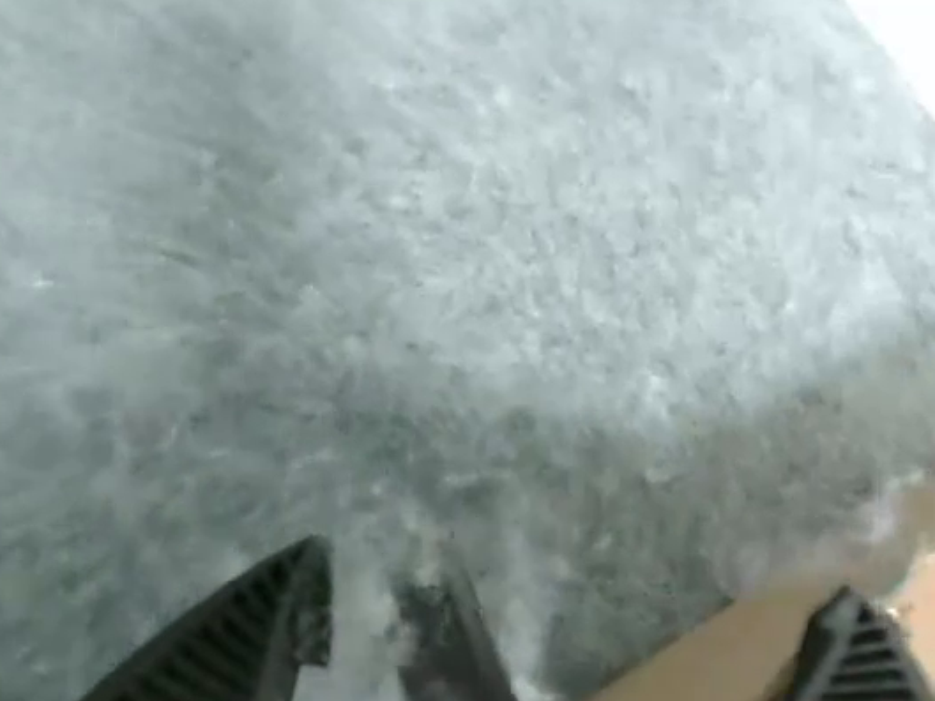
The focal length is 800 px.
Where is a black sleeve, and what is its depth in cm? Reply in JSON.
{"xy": [462, 693], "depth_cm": 13.5}
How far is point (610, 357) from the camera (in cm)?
18.4
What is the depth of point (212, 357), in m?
0.152
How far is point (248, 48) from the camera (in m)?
0.180
